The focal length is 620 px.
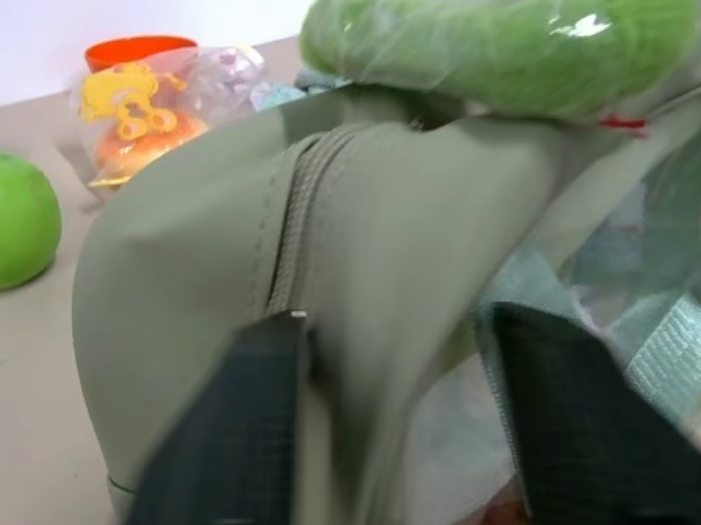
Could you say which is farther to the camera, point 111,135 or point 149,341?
point 111,135

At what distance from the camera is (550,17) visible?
110 millimetres

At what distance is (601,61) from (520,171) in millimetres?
24

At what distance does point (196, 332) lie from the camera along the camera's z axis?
120 millimetres

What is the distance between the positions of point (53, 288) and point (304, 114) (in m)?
0.25

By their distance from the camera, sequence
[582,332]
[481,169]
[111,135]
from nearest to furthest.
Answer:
[582,332], [481,169], [111,135]

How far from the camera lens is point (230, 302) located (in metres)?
0.12

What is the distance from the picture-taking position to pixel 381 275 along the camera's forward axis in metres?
0.10

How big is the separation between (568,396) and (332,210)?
53 mm

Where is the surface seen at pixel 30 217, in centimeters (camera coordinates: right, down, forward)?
(-16.8, -2.4, 32.1)

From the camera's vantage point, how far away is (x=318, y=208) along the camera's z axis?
11.1 cm

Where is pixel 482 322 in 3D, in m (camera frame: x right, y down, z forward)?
(0.023, 0.011, 0.107)

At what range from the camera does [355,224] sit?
0.347 feet

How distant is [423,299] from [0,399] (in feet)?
0.81

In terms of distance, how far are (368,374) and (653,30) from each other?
79 mm

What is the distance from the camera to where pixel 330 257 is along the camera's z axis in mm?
106

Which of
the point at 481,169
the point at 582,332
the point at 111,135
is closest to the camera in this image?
the point at 582,332

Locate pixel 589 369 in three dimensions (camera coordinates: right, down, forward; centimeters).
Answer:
(3.0, 1.4, 7.8)

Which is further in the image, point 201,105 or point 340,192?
point 201,105

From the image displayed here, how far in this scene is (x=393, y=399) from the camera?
0.295 ft

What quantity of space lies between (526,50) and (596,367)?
6.2cm

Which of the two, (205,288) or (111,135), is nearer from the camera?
(205,288)

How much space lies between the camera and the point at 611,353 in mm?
81
